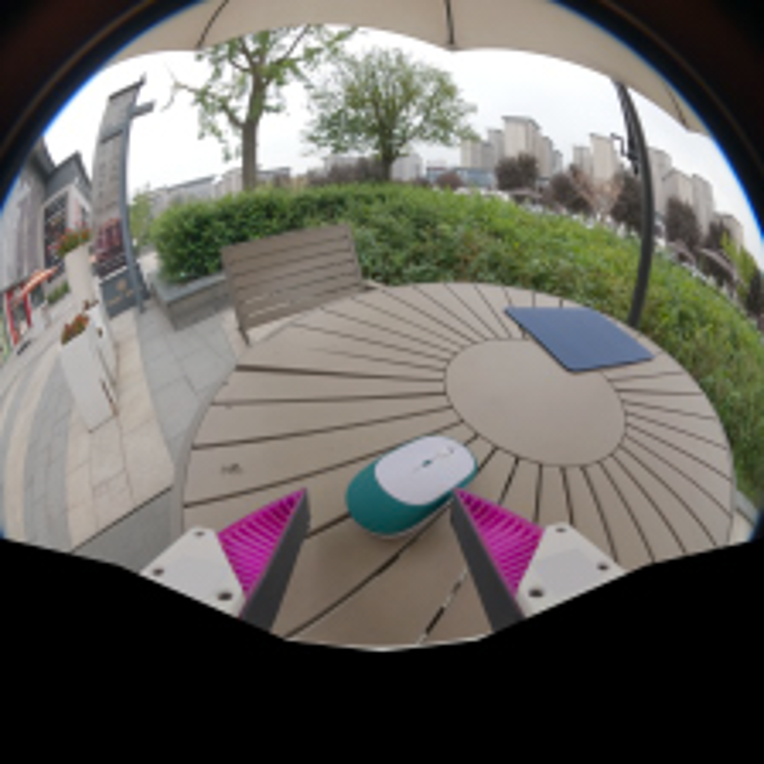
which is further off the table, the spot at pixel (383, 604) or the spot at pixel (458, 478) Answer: the spot at pixel (458, 478)
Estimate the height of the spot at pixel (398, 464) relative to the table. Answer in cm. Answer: about 2.6 centimeters
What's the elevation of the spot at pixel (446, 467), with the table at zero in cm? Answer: about 2.3 centimeters
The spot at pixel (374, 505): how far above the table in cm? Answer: about 2.4 centimeters
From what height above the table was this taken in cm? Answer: about 19.0 centimeters
